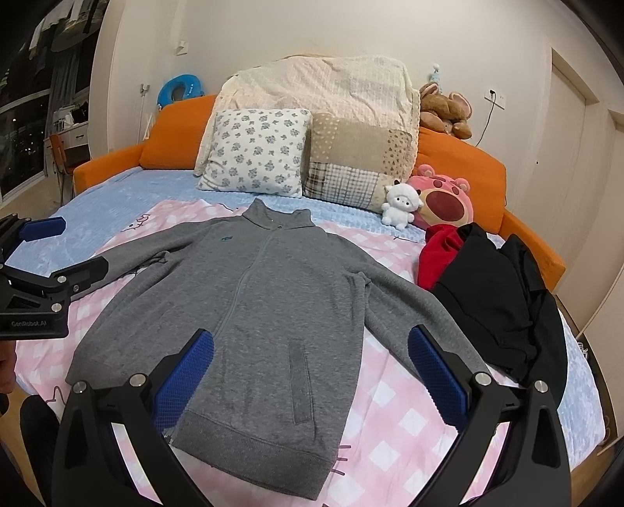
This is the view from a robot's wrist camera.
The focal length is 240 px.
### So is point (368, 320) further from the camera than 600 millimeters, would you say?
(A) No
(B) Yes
(A)

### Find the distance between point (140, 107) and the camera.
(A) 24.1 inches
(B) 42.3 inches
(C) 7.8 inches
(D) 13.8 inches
(B)

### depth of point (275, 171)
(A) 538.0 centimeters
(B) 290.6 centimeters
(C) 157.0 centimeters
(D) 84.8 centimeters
(D)

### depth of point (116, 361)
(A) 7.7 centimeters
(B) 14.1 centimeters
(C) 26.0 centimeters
(C)

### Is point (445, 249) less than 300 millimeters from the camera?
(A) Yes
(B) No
(B)

